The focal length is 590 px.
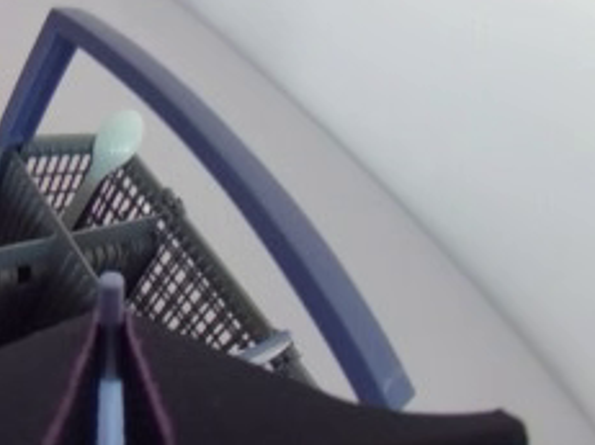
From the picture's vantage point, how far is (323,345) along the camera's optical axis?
19.44 inches

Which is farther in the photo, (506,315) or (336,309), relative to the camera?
(506,315)

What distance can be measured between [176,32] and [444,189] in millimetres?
426

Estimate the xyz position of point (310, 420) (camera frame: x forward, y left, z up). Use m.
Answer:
(0.057, -0.002, -0.020)

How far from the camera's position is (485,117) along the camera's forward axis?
2.283 ft

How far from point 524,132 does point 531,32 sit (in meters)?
0.118

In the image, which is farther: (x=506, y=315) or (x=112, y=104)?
(x=506, y=315)

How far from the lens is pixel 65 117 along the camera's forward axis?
0.511 m

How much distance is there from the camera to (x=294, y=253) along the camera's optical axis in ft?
0.579

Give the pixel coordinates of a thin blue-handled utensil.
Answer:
[109,381]

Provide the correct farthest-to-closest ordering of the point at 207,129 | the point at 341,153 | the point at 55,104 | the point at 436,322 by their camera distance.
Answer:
the point at 341,153 → the point at 436,322 → the point at 55,104 → the point at 207,129

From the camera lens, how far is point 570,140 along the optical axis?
0.645 meters

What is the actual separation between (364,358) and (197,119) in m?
0.096

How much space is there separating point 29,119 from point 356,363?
20.3cm

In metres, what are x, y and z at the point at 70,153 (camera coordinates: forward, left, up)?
(0.310, 0.127, 0.039)

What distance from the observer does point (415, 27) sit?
2.337 ft

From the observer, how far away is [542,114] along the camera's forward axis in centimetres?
65.8

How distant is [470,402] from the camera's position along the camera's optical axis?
559 mm
